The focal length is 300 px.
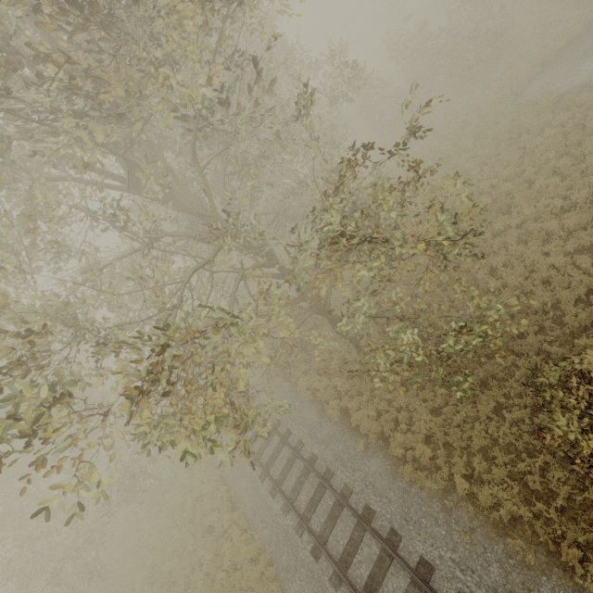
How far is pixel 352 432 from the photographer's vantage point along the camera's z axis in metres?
12.2

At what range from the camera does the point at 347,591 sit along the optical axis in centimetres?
889

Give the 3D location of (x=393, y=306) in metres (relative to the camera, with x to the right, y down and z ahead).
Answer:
(3.26, 0.33, 9.97)

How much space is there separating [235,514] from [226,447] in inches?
358

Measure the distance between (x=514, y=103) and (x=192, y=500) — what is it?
98.6ft

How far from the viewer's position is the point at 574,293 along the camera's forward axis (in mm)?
9828

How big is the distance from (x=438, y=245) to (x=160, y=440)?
6758 mm

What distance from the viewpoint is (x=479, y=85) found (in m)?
21.7

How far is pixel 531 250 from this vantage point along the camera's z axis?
11.7 meters

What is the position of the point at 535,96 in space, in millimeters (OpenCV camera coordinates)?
(13931, -11659, 17312)

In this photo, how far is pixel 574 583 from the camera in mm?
6504

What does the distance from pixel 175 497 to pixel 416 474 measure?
1514 centimetres

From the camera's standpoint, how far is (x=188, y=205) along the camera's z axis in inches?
401

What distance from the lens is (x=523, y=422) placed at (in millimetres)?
8914

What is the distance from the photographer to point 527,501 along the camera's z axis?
7945 mm

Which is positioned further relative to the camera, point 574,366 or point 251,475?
point 251,475

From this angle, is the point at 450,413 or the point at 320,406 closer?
the point at 450,413

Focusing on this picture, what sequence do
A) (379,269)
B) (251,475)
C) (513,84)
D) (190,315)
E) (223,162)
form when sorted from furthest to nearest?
(513,84) → (251,475) → (223,162) → (379,269) → (190,315)

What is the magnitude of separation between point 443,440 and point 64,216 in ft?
40.7

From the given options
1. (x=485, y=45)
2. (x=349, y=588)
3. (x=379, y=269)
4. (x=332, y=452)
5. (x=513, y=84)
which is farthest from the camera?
(x=485, y=45)

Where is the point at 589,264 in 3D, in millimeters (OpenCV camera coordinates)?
(9875, -1076, 9984)

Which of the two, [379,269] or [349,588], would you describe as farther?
[349,588]
